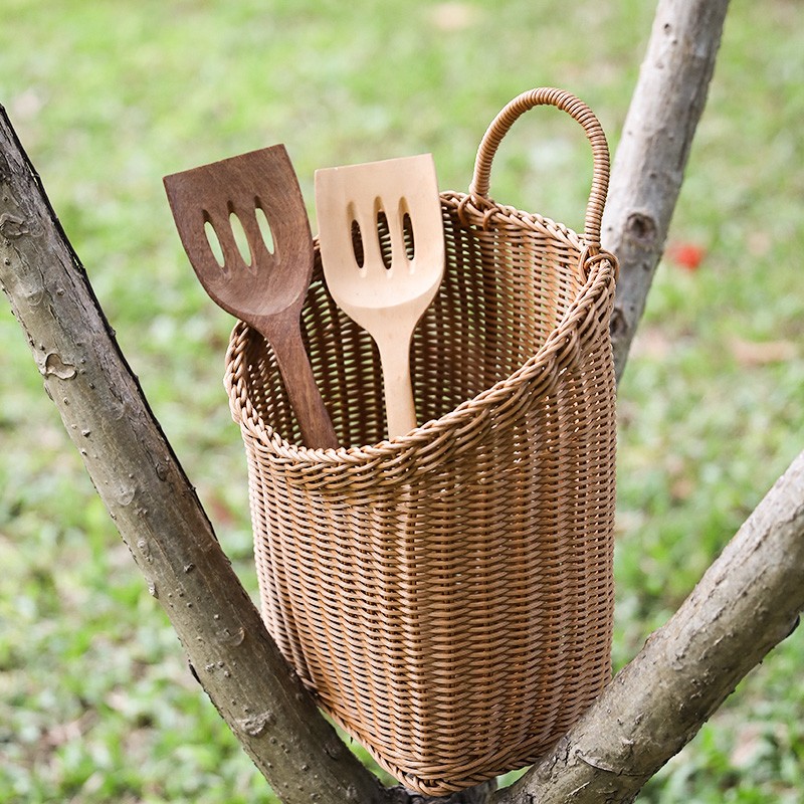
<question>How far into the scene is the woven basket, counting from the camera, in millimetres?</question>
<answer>769 millimetres</answer>
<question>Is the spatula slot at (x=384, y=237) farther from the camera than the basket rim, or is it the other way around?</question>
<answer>the spatula slot</answer>
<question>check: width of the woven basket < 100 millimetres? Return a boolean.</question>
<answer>false</answer>
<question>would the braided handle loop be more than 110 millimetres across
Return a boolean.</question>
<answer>false</answer>
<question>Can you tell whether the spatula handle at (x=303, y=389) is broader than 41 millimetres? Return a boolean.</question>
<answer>false</answer>
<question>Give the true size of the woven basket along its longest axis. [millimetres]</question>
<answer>360 millimetres</answer>
